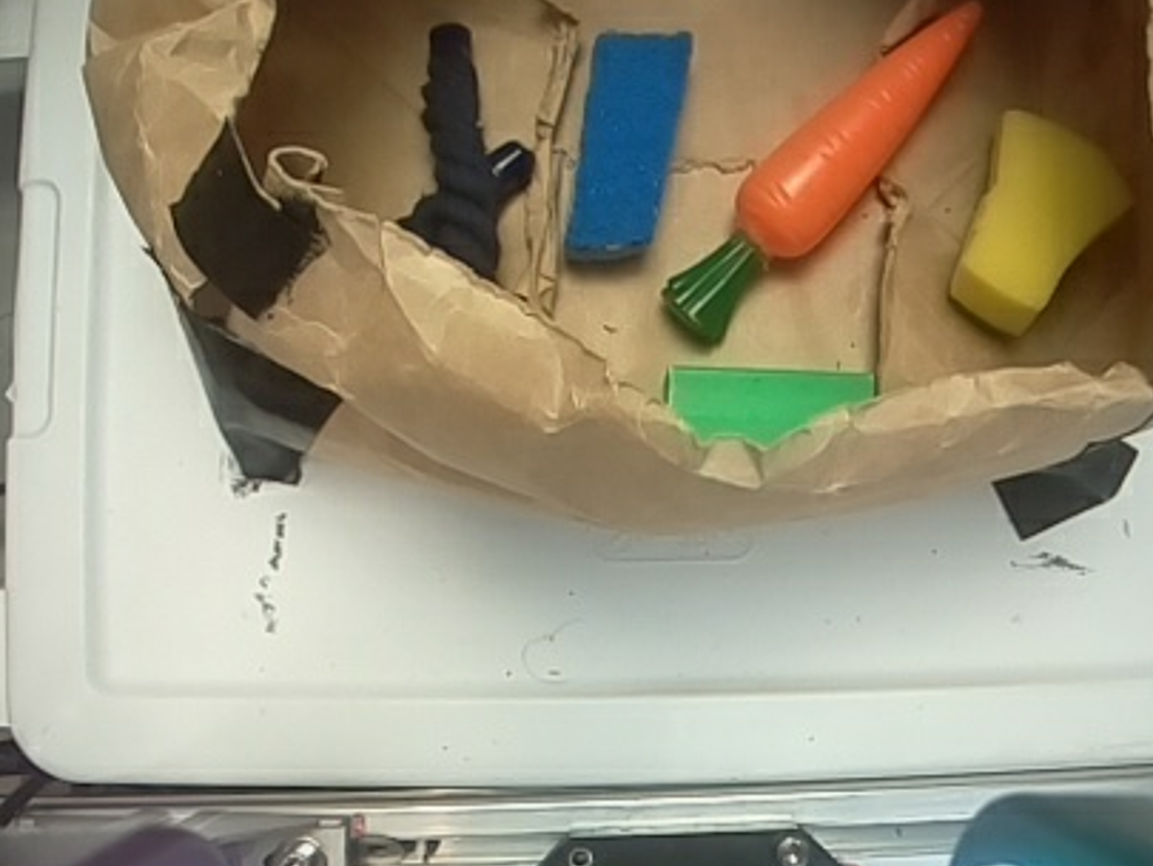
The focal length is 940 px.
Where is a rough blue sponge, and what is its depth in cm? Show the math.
Pixel: (639, 69)
Edge pixels: (580, 140), (671, 153)
Span in the image = sqrt((671 - 580)^2 + (153 - 140)^2) = 92 px
Actual span ≈ 2.6 cm
Distance from the camera = focal length * actual span / span in the image = 940 * 2.6 / 92 = 26.6 cm
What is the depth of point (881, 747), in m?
0.27
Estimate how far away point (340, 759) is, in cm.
27.4
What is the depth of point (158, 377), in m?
0.28
